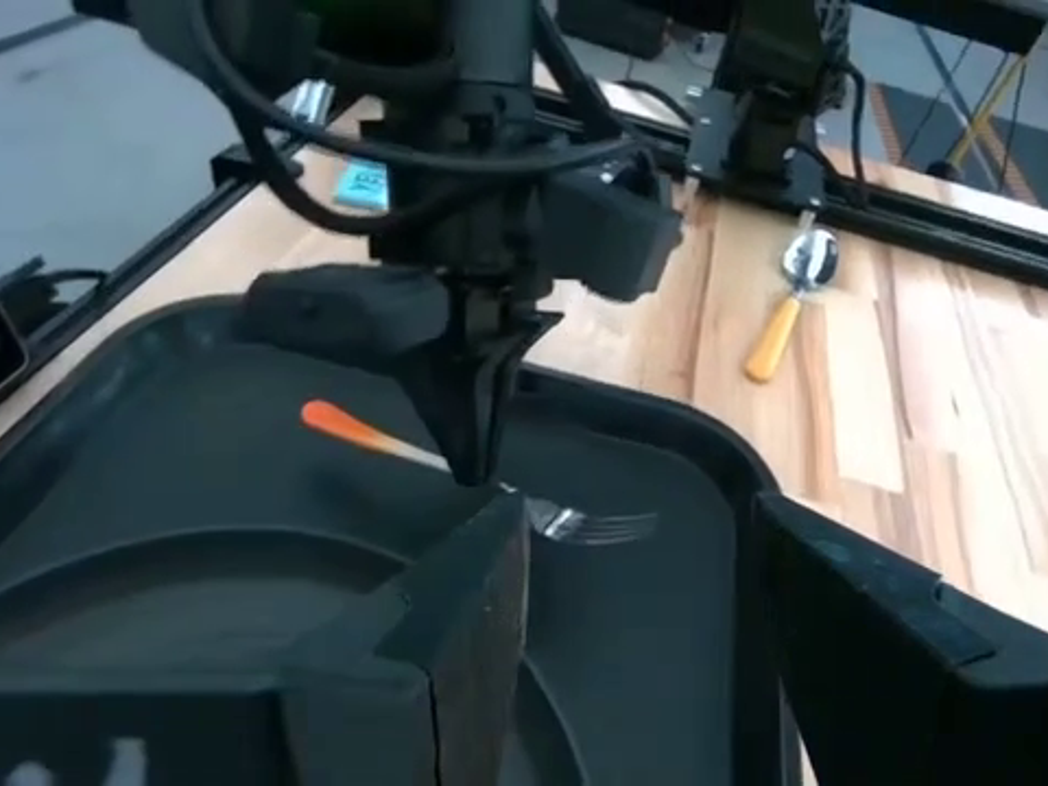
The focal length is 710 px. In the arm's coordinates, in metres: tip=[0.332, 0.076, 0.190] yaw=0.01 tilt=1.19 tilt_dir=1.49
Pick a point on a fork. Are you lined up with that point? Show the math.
Fork: at (560, 522)
Going straight down, the gripper lands: below the picture
Gap right in the picture ≈ 0.018 m
Gap up in the picture ≈ 0.147 m
Picture right, in the arm's axes = (cos(yaw), sin(yaw)) = (cos(0.01), sin(0.01)) = (1.000, 0.010)
Picture up, in the arm's axes = (-sin(yaw), cos(yaw)) = (-0.010, 1.000)
Move = gap right × picture right + gap up × picture up = 0.018 × (1.000, 0.010) + 0.147 × (-0.010, 1.000) = (0.017, 0.147) m
Target = tip + move = (0.332, 0.076) + (0.017, 0.147) = (0.349, 0.223) m
Distance to move = √(0.017² + 0.147²) = 0.148 m
Lined up (within 0.02 m)? 0.148 ≥ 0.02, so no
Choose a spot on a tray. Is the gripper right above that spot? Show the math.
Tray: at (162, 450)
Going straight down, the gripper lands: below the picture
Gap right in the picture ≈ -0.172 m
Gap up in the picture ≈ 0.159 m
Picture right, in the arm's axes = (cos(yaw), sin(yaw)) = (cos(0.01), sin(0.01)) = (1.000, 0.010)
Picture up, in the arm's axes = (-sin(yaw), cos(yaw)) = (-0.010, 1.000)
Move = gap right × picture right + gap up × picture up = -0.172 × (1.000, 0.010) + 0.159 × (-0.010, 1.000) = (-0.174, 0.157) m
Target = tip + move = (0.332, 0.076) + (-0.174, 0.157) = (0.158, 0.233) m
Distance to move = √((-0.174)² + 0.157²) = 0.234 m
Lined up (within 0.02 m)? 0.234 ≥ 0.02, so no
